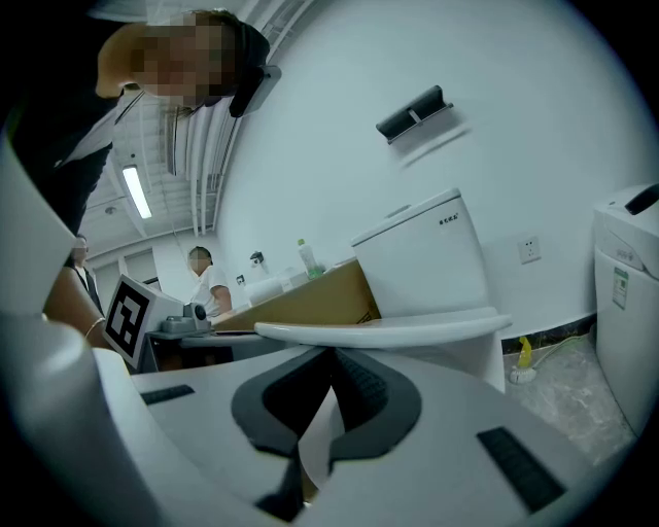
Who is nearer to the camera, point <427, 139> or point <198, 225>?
point <427, 139>
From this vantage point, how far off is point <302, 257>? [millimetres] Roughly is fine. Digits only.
673
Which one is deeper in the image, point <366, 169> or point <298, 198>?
point <298, 198>
